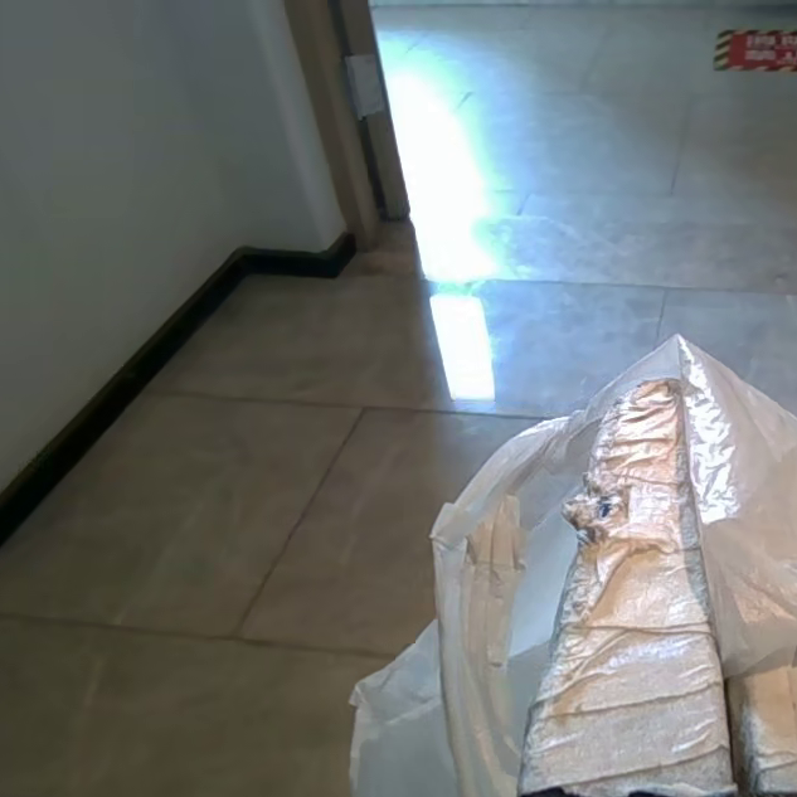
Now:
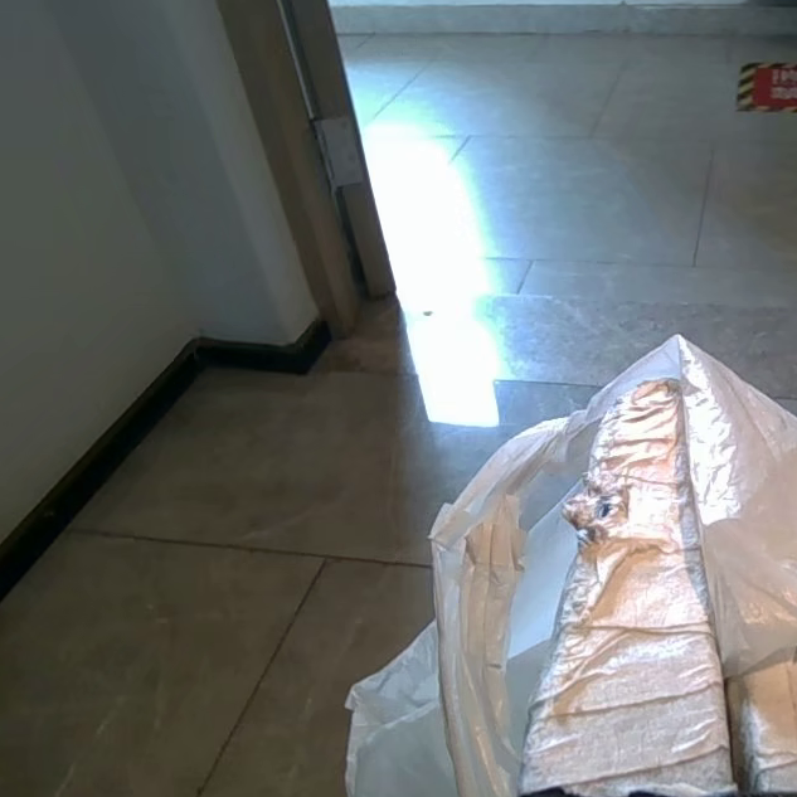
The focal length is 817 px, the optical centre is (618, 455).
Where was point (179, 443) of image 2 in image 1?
[231, 330]
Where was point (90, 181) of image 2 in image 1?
[160, 100]
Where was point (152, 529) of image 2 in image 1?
[216, 391]
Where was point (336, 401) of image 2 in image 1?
[364, 297]
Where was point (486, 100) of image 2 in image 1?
[484, 62]
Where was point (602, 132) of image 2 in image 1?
[590, 88]
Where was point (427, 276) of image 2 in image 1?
[437, 204]
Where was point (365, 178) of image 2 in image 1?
[387, 112]
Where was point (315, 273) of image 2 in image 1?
[344, 191]
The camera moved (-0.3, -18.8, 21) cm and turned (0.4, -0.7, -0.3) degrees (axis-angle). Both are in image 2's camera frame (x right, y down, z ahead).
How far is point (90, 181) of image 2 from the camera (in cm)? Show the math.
Match in image 1: (160, 100)
Lens distortion: small
With the camera's turn undone = (160, 100) rotated by (-0.4, 0.7, 0.3) degrees = (176, 107)
Parallax in x = 176 - 90 = 86 px
Pixels from centre = 176 - 618 = -442 px
Depth = (focal length * move right - pixels from centre * move ahead) / parallax = (817 * (-0.3) - (-442) * 21) / 86 = (-245.1 - (-9282)) / 86 = 9036.9 / 86 = 105.1 cm
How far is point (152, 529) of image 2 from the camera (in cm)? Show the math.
Match in image 1: (216, 391)
Lens distortion: small
With the camera's turn undone = (216, 391) rotated by (-0.4, 0.7, 0.3) degrees = (229, 395)
Parallax in y = 395 - 529 = -134 px
Pixels from centre = 395 - 455 = -60 px
Depth = (focal length * move down - pixels from centre * move ahead) / parallax = (817 * (-18.8) - (-60) * 21) / (-134) = (-15359.6 - (-1260)) / (-134) = -14099.6 / (-134) = 105.2 cm
